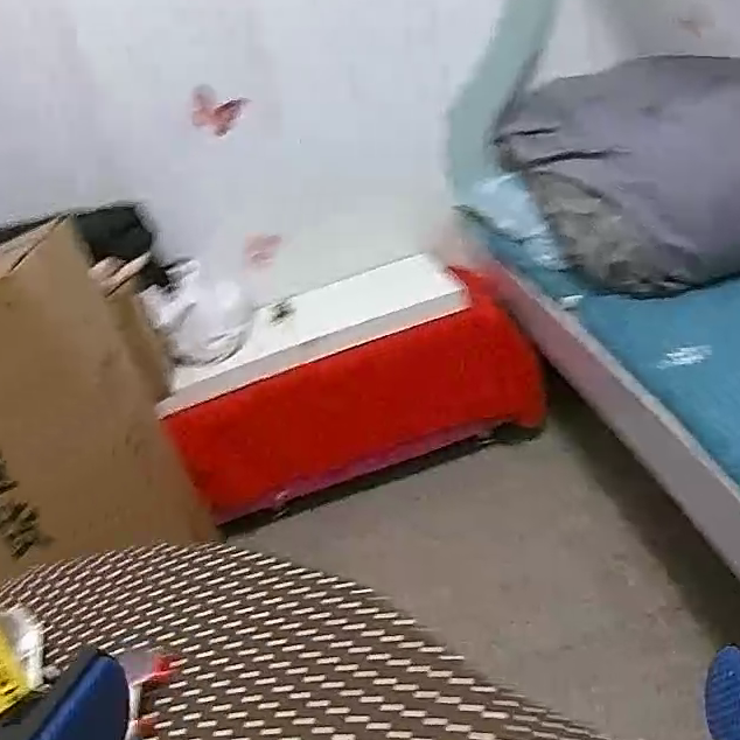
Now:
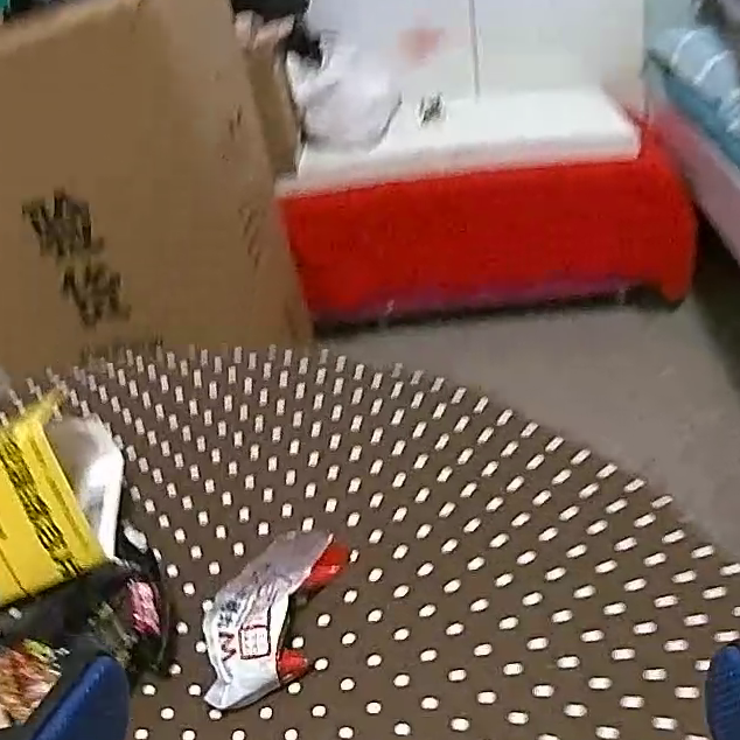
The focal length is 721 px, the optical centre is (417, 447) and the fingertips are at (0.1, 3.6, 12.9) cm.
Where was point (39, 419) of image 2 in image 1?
out of view
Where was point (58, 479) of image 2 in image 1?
[4, 643]
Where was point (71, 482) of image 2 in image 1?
[12, 645]
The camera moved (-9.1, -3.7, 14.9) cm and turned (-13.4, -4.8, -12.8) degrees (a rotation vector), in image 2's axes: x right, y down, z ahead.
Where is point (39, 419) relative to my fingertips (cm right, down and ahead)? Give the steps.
In image 1: out of view, so can't triangulate
Depth ≈ 22.3 cm
Right of the camera ≈ -13.0 cm
Down from the camera ≈ -1.0 cm
Offset = (right, down, depth) - fingertips = (-13.0, -1.0, 22.3) - (0.1, 3.6, 12.9) = (-13.1, -4.6, 9.4) cm
Between the fingers? no
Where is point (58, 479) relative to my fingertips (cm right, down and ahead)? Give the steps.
In image 1: (4, 643)
Lens distortion: too large to triangulate
Depth ≈ 22.5 cm
Right of the camera ≈ -12.3 cm
Down from the camera ≈ 1.1 cm
Offset = (right, down, depth) - fingertips = (-12.3, 1.1, 22.5) - (0.1, 3.6, 12.9) = (-12.4, -2.5, 9.6) cm
Between the fingers? no
